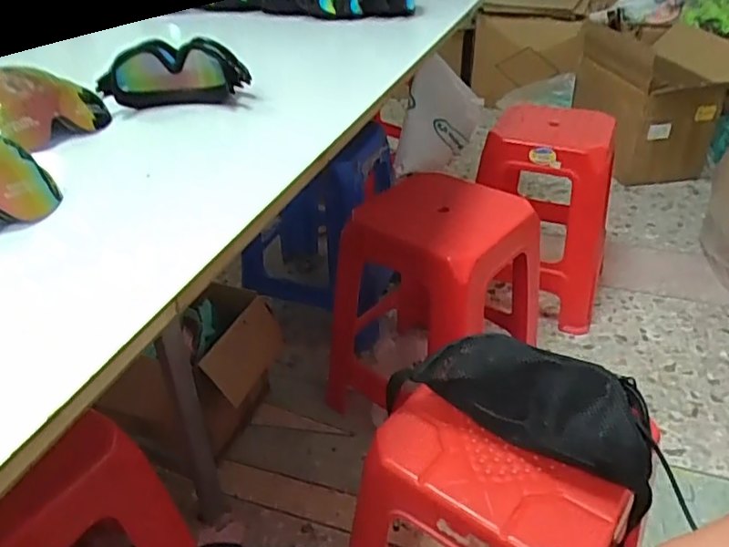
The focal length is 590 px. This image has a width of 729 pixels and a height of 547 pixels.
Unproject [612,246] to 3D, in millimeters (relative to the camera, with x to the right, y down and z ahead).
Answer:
(758, -82, 1809)

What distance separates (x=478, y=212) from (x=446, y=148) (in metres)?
0.554

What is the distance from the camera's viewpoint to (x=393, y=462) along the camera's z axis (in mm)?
663

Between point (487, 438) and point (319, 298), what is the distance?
756 millimetres

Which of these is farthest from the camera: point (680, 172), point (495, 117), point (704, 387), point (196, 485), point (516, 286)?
point (495, 117)

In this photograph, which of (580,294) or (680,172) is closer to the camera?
(580,294)

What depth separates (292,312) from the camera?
1.413 m

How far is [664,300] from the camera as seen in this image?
5.140 feet

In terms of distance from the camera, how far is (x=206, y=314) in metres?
1.202

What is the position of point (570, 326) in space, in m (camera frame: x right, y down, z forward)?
(0.510, 0.132, 1.465)

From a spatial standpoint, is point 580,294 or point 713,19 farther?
point 713,19

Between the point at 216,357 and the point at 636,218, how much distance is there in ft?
4.748

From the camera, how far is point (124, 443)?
26.75 inches

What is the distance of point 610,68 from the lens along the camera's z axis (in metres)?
2.322

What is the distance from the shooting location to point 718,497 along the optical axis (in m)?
1.091

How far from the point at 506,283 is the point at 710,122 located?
3.785 feet

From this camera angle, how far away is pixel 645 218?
1916 mm

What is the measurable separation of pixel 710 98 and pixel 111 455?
7.041ft

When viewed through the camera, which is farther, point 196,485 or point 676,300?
point 676,300

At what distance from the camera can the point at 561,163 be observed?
1297 mm

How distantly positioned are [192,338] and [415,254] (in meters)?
0.500

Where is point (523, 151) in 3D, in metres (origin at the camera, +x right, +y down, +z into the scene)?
(0.360, -0.275, 1.340)

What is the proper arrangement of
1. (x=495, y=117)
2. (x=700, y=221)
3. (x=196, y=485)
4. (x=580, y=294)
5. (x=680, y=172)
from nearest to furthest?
1. (x=196, y=485)
2. (x=580, y=294)
3. (x=700, y=221)
4. (x=680, y=172)
5. (x=495, y=117)
